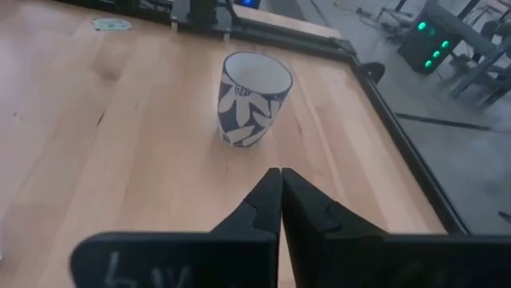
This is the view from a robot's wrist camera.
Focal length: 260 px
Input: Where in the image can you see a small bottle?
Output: small bottle not visible
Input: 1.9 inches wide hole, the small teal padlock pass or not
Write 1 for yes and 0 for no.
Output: not in the image
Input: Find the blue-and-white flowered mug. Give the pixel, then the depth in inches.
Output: column 255, row 101, 11.4 inches
